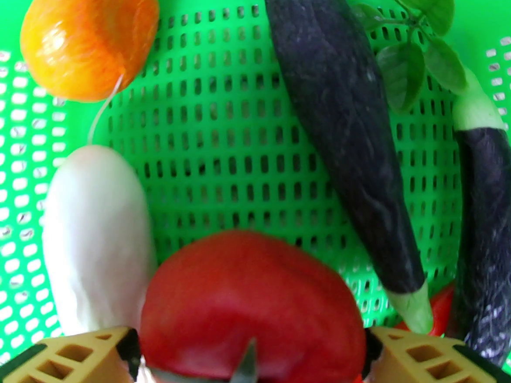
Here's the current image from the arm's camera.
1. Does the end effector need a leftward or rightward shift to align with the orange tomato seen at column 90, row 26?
Left
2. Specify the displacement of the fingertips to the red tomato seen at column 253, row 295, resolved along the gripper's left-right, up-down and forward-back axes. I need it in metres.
0.002 m left; 0.028 m up; 0.010 m back
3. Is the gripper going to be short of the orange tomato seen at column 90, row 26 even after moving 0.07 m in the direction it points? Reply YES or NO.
NO
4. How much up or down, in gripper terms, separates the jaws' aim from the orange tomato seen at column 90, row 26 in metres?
0.096 m up
